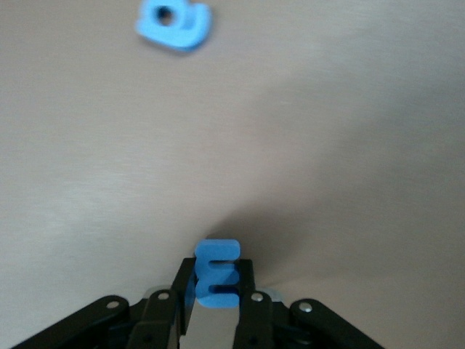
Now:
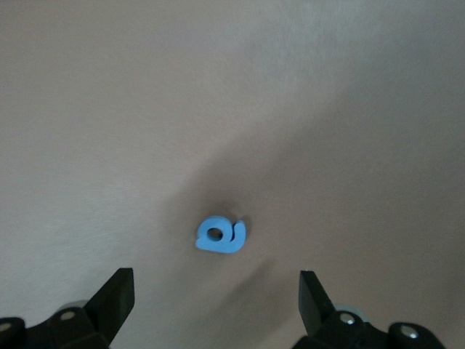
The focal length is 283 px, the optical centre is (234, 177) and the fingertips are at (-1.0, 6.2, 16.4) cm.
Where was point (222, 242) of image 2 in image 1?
[173, 29]
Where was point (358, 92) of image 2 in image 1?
out of view
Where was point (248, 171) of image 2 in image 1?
out of view
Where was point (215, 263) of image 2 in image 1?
[160, 69]
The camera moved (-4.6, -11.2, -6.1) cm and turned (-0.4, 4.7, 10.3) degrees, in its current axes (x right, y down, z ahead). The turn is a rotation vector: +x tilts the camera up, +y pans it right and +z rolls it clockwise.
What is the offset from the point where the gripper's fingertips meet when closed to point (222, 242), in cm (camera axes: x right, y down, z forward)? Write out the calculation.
Same point in image 1: (173, 29)
Lens distortion: small
Without the rotation = (173, 29) rotated by (0.4, -4.7, -10.3) degrees = (121, 38)
Disparity in y = 38 − 242 = -204 px
Pixels from centre = 38 − 177 = -139 px
Depth = (focal length × move down − pixels from centre × move ahead) ÷ disparity = (283 × (-11.2) − (-139) × (-6.1)) ÷ (-204) = (-3169.6 − 847.9) ÷ (-204) = -4017.5 ÷ (-204) = 19.7 cm
Right of the camera = (x − centre x) × depth ÷ focal length = (222 − 234) × 19.7 ÷ 283 = -0.8 cm
Down from the camera = (y − centre y) × depth ÷ focal length = (242 − 177) × 19.7 ÷ 283 = 4.5 cm
Offset = (right, down, depth) − fingertips = (-0.8, 4.5, 19.7) − (-1.0, 6.2, 16.4) = (0.2, -1.7, 3.3) cm
Between the fingers? no
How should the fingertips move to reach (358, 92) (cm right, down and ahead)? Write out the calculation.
Same point in image 1: out of view, so can't triangulate
Depth ≈ 18.8 cm
Right of the camera = (x − centre x) × depth ÷ focal length = (358 − 234) × 18.8 ÷ 283 = 8.2 cm
Down from the camera = (y − centre y) × depth ÷ focal length = (92 − 177) × 18.8 ÷ 283 = -5.6 cm
Offset = (right, down, depth) − fingertips = (8.2, -5.6, 18.8) − (-1.0, 6.2, 16.4) = (9.2, -11.8, 2.4) cm
Between the fingers? no
